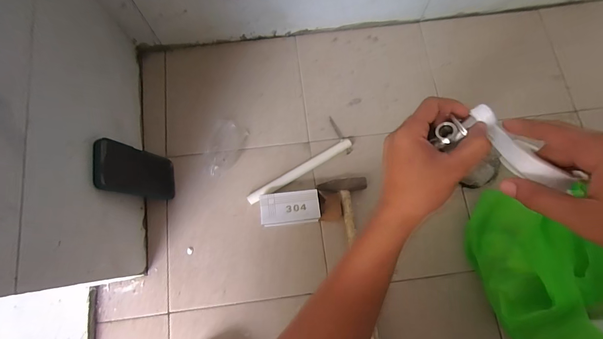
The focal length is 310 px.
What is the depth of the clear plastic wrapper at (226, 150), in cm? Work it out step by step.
Edges: (234, 121), (212, 176)
Actual size: about 11.9 cm
Size in pixels = sqrt((234 - 212)^2 + (176 - 121)^2) = 59 px
Distance = focal length * actual size / size in pixels = 310 * 11.9 / 59 = 62.5 cm
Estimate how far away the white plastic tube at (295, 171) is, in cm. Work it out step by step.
Edges: (247, 200), (351, 140)
Actual size: about 24.2 cm
Size in pixels = sqrt((351 - 247)^2 + (200 - 140)^2) = 120 px
Distance = focal length * actual size / size in pixels = 310 * 24.2 / 120 = 62.5 cm
